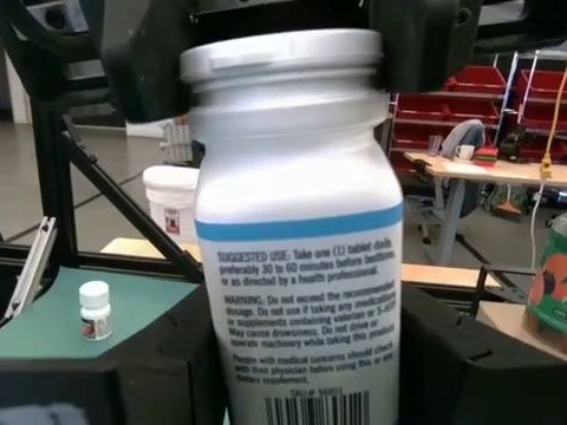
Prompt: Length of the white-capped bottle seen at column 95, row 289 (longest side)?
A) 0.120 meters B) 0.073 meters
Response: B

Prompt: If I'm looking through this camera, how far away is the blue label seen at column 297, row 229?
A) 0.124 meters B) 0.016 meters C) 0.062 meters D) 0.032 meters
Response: C

